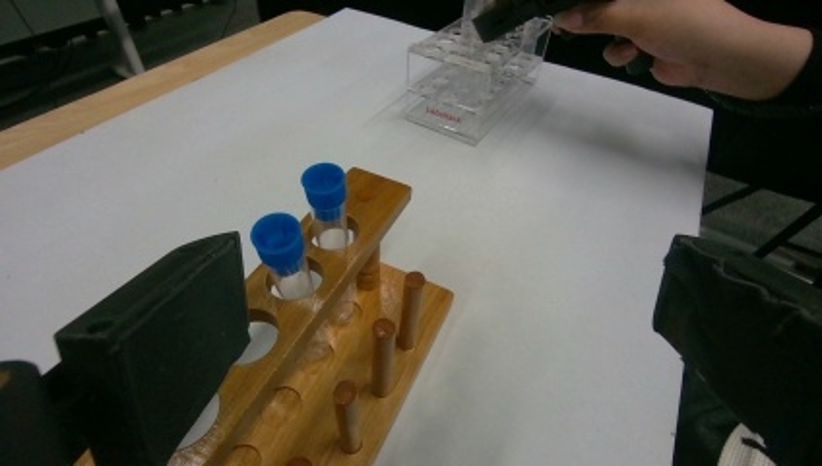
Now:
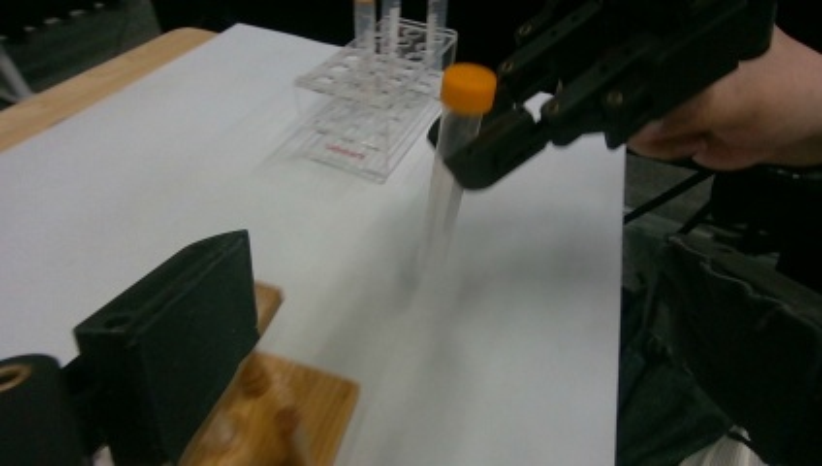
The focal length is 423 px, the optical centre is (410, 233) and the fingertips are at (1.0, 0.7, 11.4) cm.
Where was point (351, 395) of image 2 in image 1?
[447, 300]
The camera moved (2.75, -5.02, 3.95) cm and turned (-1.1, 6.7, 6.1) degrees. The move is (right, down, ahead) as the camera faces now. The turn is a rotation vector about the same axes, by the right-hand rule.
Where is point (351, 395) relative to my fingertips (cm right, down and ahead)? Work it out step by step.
In image 1: (447, 300)
Lens distortion: small
Without the rotation = (447, 300) rotated by (1.1, -6.7, -6.1) degrees = (404, 290)
Parallax in y = 290 - 395 = -105 px
Pixels from centre = 290 - 233 = 57 px
Depth = (focal length × move down - pixels from centre × move ahead) / parallax = (423 × (-5.02) - 57 × 3.95) / (-105) = (-2123.46 - 225.15) / (-105) = -2348.61 / (-105) = 22.4 cm
Right of the camera = (x - centre x) × depth / focal length = (351 - 410) × 22.4 / 423 = -3.1 cm
Down from the camera = (y - centre y) × depth / focal length = (395 - 233) × 22.4 / 423 = 8.6 cm
Offset = (right, down, depth) - fingertips = (-3.1, 8.6, 22.4) - (1.0, 0.7, 11.4) = (-4.1, 7.9, 11.0) cm
Between the fingers? no
